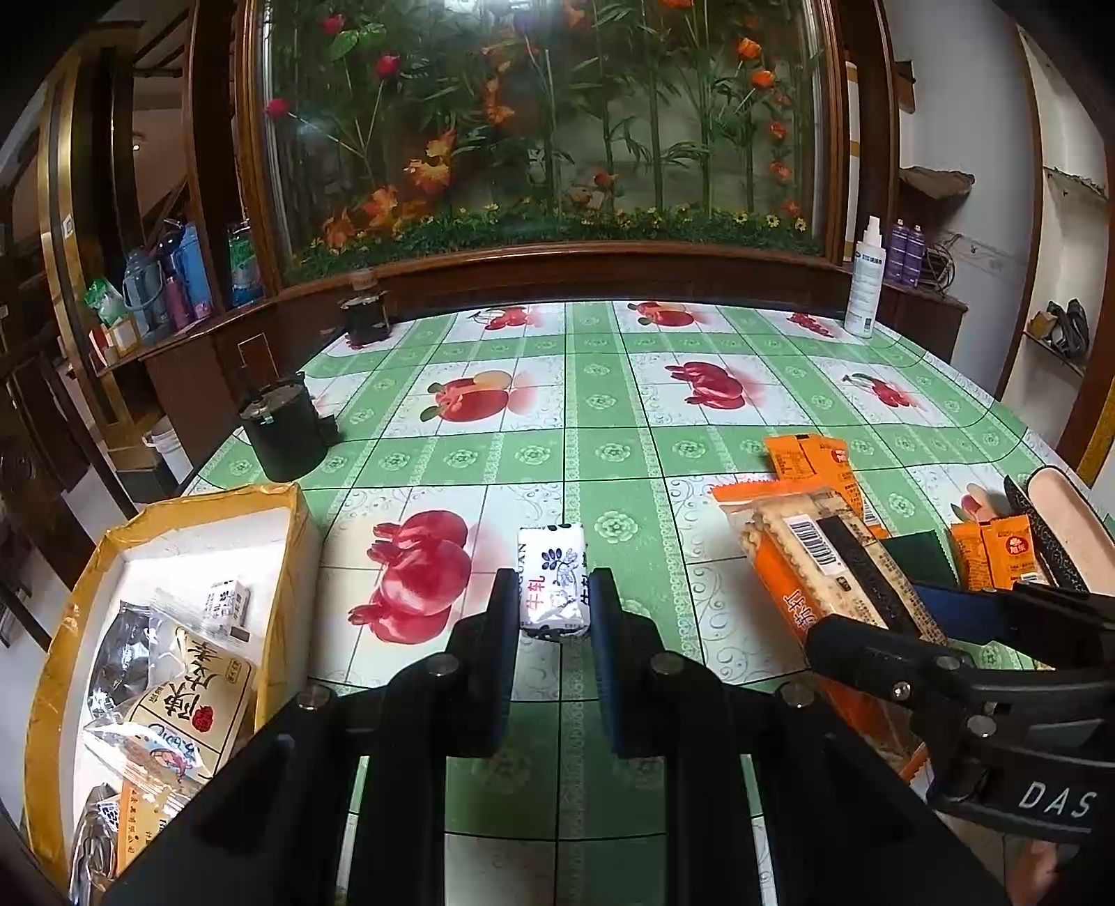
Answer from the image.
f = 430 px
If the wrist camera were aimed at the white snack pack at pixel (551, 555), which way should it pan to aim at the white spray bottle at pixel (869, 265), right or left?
Right
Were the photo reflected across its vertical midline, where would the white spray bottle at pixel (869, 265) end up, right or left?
Left
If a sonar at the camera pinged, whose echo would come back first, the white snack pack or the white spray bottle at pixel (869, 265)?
The white snack pack
